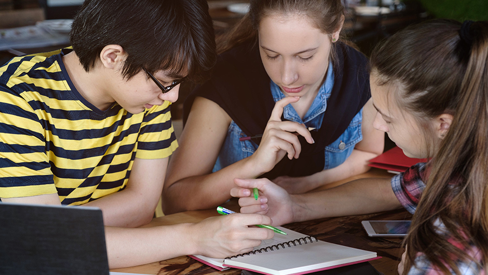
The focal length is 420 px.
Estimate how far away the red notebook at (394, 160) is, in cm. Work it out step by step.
Endpoints: (368, 165), (427, 159)
True size: about 19.9 cm
Size in pixels = sqrt((427 - 368)^2 + (165 - 159)^2) = 59 px
Depth = focal length * true size / size in pixels = 420 * 19.9 / 59 = 141.7 cm
